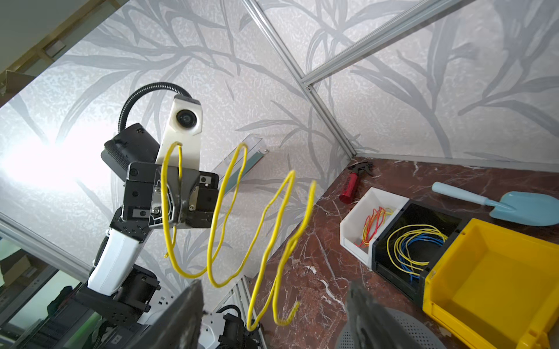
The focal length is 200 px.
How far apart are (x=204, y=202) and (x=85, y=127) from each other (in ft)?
2.144

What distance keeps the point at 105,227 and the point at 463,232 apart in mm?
987

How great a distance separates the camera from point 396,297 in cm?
43.0

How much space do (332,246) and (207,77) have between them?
0.710 meters

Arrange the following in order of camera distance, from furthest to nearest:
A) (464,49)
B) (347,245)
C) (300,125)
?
(300,125) → (347,245) → (464,49)

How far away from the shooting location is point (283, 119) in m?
0.839

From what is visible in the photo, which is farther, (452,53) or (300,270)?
(300,270)

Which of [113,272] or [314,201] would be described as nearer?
[113,272]

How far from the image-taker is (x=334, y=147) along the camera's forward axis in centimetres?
93.8

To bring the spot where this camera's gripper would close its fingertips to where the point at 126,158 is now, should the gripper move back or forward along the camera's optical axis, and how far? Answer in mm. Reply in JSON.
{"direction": "forward", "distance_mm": 177}

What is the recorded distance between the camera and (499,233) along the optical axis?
328 mm

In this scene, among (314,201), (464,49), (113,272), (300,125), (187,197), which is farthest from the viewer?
(314,201)

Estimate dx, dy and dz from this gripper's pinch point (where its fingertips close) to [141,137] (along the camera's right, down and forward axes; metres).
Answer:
(-0.191, -0.103, 0.195)

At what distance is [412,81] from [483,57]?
0.139 m

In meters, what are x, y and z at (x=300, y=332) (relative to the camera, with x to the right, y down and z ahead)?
(0.076, 0.393, 0.525)

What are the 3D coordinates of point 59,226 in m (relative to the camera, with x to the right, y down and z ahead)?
(-0.695, 0.154, 0.641)

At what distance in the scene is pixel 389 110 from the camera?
0.635 meters

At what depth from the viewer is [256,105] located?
2.607ft

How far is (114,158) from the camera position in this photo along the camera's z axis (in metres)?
0.268

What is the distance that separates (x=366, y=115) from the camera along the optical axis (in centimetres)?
71.8

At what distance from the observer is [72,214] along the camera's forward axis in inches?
25.49

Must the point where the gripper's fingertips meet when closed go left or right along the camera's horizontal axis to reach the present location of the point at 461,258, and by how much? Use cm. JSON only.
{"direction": "right", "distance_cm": 34.6}

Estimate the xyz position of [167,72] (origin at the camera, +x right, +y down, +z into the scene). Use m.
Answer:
(-0.362, -0.335, 0.679)

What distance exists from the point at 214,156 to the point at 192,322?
28.59 inches

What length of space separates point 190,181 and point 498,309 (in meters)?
0.515

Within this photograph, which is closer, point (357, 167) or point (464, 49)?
point (464, 49)

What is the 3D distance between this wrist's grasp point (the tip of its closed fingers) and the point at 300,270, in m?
0.637
